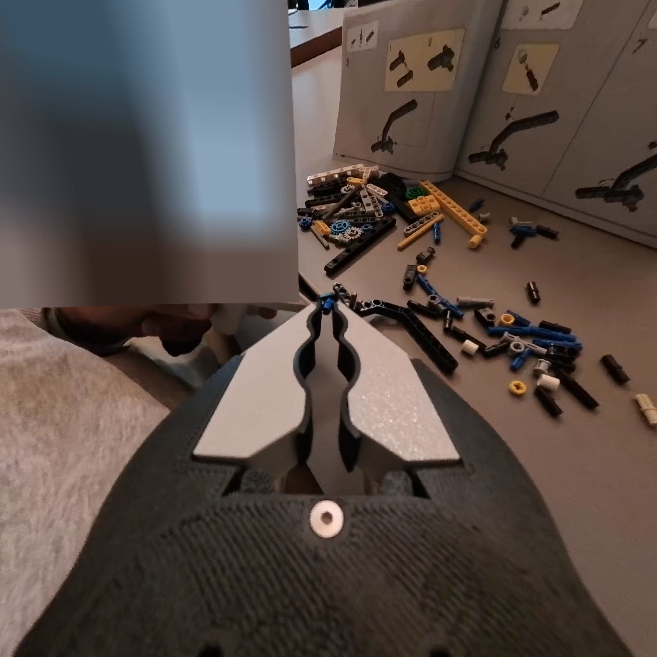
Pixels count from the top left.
### Pixel column 361, row 464 — depth? Roughly is fine.
0.07 meters

### Depth comparison between pixel column 536, row 30 and pixel column 378, row 124: which is farther?
Pixel column 378, row 124

### Of pixel column 436, row 197 and pixel column 638, row 527, which lies nearer to the camera?
Pixel column 638, row 527

### Depth estimate for pixel column 572, row 479, please. Roughly is fine.
0.13 meters

### camera to pixel column 468, row 242 distance pls
Roughly is fine.
0.23 meters

